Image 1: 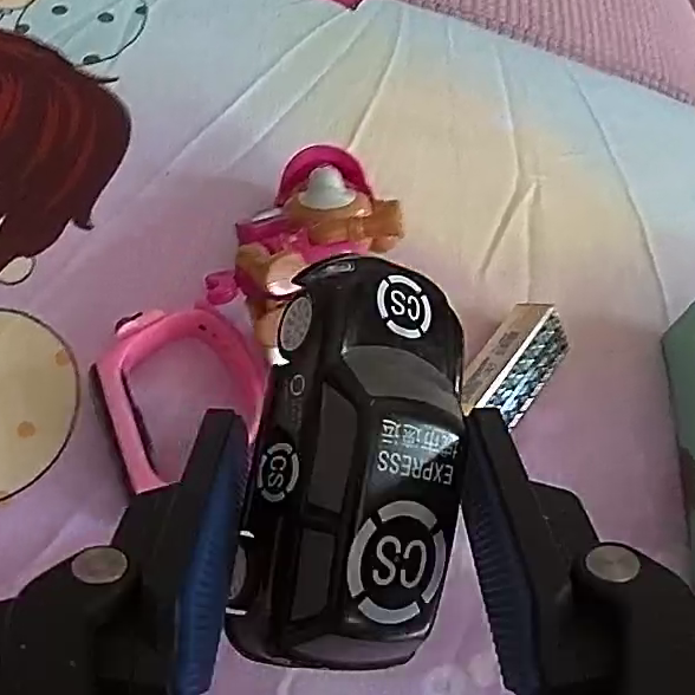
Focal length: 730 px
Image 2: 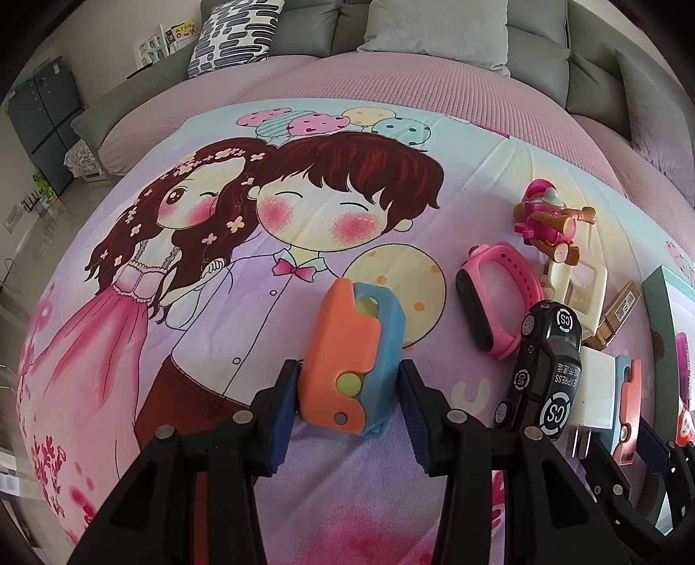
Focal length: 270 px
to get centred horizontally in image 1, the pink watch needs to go right.
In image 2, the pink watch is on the right.
